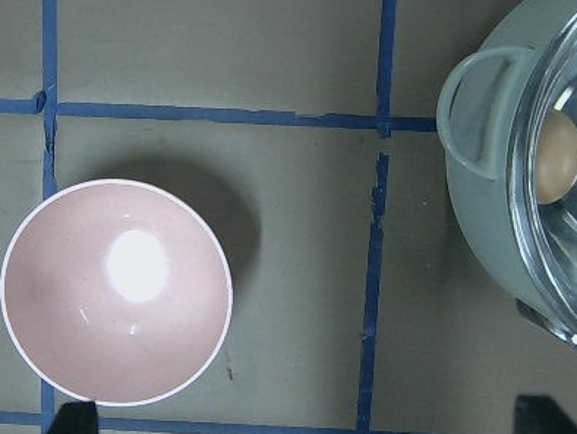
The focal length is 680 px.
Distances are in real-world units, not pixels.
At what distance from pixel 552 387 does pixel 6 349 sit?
412 mm

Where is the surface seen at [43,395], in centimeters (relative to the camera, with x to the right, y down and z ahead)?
(-18.8, 13.6, 51.9)

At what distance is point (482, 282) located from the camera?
0.51m

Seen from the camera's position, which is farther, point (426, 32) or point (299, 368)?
point (299, 368)

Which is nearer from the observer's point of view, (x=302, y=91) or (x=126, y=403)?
(x=126, y=403)

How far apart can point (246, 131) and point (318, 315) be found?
14.7 centimetres

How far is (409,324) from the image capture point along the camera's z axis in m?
0.52

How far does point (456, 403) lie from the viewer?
53.0 cm

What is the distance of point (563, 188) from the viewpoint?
424mm

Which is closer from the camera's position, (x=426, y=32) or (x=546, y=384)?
(x=426, y=32)

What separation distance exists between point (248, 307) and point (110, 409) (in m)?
0.13

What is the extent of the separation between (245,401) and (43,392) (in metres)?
0.15

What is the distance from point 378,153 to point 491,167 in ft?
0.43

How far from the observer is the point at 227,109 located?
481 millimetres

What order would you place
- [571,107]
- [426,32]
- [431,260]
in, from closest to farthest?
[571,107] < [426,32] < [431,260]

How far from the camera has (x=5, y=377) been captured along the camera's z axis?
0.52 meters

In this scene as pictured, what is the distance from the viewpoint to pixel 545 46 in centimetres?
35.1

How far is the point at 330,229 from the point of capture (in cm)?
50.1

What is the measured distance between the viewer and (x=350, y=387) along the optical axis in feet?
1.72

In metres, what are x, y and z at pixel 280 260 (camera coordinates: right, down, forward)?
(-0.006, 0.032, 0.504)

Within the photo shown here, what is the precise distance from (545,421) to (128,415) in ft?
1.44

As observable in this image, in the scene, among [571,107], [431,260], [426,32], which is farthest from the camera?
[431,260]

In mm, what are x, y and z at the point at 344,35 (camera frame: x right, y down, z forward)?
(40, -127, 474)
